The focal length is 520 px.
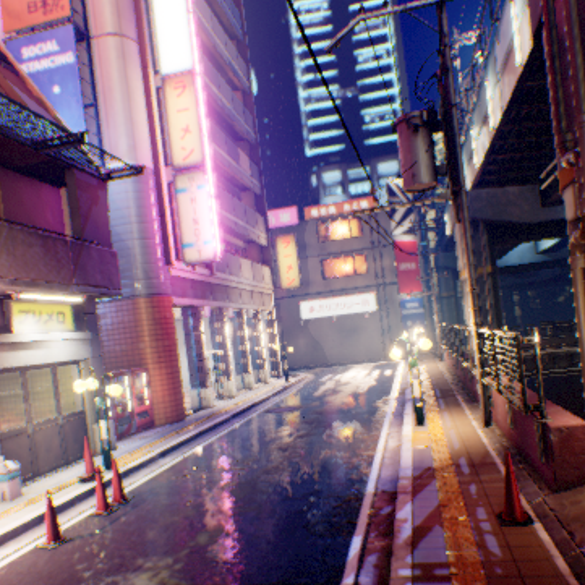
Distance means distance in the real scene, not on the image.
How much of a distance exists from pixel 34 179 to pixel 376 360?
98.5ft

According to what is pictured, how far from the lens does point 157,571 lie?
6380 mm

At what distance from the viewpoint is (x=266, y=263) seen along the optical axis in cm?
3290

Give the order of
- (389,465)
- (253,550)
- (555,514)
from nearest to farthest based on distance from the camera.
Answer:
(555,514) → (253,550) → (389,465)

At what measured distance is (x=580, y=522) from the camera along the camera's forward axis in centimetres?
558

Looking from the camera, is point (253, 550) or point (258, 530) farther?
point (258, 530)

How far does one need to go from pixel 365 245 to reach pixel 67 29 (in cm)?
2752

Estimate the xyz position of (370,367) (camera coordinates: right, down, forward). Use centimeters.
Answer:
(541, 528, 3529)

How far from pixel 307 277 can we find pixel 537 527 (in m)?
37.1

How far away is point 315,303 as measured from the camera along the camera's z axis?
138ft

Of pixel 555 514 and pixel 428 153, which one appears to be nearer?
pixel 555 514

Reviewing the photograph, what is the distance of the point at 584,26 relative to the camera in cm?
825

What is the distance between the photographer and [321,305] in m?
42.0

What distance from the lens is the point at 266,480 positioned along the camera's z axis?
394 inches

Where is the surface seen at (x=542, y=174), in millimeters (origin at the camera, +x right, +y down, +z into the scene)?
(12085, -5576, 25457)

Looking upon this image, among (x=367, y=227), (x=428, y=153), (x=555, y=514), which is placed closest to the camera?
(x=555, y=514)

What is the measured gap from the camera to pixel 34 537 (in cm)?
823

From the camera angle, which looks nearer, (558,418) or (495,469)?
(558,418)

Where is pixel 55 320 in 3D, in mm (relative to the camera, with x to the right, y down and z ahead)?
(-5756, 735, 12774)

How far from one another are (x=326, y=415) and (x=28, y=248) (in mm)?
10274

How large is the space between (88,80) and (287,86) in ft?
192

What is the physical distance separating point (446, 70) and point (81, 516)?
11914 mm

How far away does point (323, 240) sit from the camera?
142 feet
